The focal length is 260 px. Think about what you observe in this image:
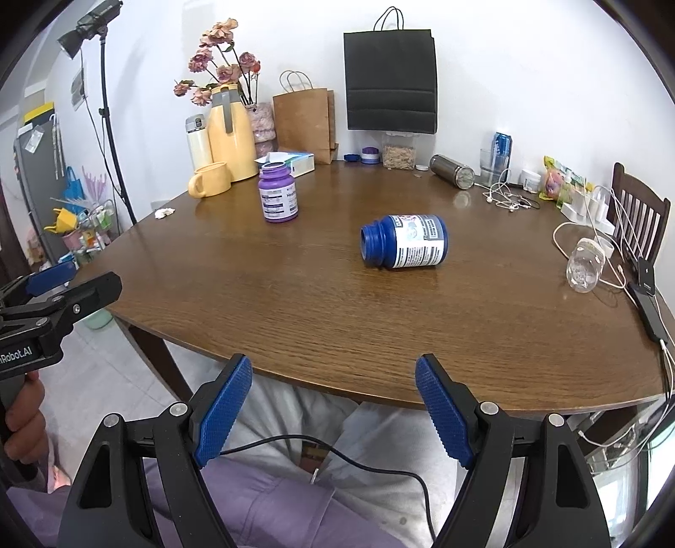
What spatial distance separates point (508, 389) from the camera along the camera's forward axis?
0.18m

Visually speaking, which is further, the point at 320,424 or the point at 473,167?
the point at 473,167

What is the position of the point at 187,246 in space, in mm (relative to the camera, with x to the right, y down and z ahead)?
(-252, -69, 393)

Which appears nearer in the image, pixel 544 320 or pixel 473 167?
pixel 544 320

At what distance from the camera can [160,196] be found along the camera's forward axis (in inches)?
45.41

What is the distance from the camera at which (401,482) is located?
8.60 inches

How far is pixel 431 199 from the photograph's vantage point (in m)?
0.50

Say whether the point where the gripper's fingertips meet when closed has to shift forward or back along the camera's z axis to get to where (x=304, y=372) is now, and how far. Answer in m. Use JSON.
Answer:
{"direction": "forward", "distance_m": 0.081}

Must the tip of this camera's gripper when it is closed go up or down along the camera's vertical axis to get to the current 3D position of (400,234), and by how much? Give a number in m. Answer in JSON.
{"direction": "up", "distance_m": 0.093}

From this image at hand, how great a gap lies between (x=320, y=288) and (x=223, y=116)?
0.59 m

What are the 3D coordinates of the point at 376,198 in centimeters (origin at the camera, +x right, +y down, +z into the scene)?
(8.7, -17.8, 50.4)

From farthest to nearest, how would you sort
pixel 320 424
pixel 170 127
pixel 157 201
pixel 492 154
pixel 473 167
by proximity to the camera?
1. pixel 157 201
2. pixel 170 127
3. pixel 473 167
4. pixel 492 154
5. pixel 320 424

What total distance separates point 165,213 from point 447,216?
643 mm

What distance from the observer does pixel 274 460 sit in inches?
10.26

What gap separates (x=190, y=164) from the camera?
983 mm

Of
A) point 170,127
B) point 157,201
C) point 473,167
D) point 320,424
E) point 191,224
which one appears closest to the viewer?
point 320,424

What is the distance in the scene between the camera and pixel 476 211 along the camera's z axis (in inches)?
18.06

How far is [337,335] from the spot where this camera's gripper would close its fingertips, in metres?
0.11

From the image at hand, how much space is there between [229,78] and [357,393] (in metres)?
0.85

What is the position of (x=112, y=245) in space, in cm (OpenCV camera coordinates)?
(-52.8, -9.8, 44.7)

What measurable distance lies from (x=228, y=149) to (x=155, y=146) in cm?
77.3

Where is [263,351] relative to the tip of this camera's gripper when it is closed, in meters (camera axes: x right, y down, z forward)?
(-0.066, 0.024, 0.099)

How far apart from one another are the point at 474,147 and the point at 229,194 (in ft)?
2.45

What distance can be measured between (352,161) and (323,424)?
75.2cm

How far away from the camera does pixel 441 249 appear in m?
0.28

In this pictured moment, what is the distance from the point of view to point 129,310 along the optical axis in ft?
0.90

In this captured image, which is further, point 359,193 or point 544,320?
point 359,193
